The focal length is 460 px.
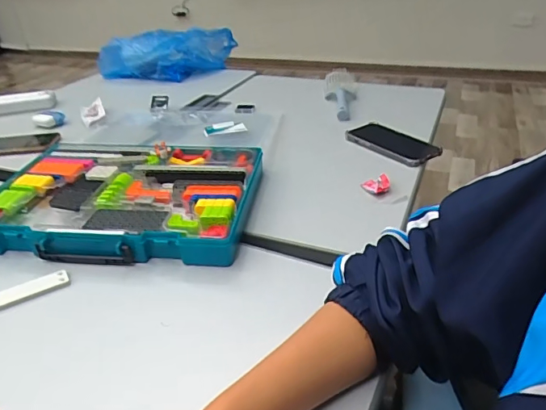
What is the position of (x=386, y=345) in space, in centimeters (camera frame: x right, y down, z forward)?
(9.4, 11.6, 37.8)

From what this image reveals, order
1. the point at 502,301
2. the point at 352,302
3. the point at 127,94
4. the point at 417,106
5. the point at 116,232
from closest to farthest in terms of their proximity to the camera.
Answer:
the point at 502,301
the point at 352,302
the point at 116,232
the point at 417,106
the point at 127,94

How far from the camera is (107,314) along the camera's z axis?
48.4 cm

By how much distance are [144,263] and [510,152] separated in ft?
6.34

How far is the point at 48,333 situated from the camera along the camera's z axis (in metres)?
0.47

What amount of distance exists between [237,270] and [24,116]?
0.74m

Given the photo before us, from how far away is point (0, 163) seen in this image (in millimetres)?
817

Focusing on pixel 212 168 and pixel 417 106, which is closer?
pixel 212 168

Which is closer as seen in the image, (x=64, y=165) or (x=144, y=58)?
(x=64, y=165)

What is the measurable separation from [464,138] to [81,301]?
2.20 meters

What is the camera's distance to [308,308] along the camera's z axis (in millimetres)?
520

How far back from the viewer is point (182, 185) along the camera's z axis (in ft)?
2.12

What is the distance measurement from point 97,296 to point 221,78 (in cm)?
79.3

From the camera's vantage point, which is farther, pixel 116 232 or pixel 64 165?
pixel 64 165

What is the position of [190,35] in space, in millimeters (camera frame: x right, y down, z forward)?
(-218, -447, 1203)

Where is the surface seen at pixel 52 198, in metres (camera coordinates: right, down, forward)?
(-0.304, -0.008, 0.631)

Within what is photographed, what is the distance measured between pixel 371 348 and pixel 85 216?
40.3cm

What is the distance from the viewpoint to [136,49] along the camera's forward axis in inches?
46.68

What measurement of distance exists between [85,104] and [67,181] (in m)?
0.45

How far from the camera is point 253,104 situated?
101.1 cm

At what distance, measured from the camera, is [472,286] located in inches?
12.18

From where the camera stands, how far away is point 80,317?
48.2 centimetres

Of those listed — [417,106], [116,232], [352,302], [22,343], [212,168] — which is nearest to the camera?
[352,302]
